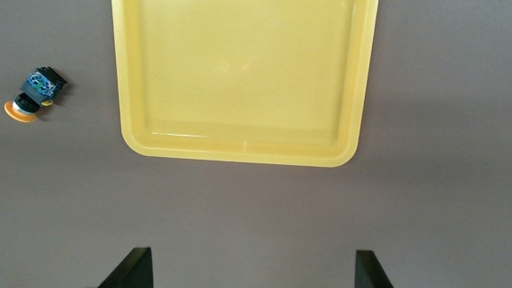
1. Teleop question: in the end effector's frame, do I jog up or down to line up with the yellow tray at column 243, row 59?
Up.
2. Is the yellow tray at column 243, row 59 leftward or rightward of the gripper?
Left.
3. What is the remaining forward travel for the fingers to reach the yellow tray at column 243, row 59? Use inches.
13.0 inches.
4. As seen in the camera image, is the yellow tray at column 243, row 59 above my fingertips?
Yes.
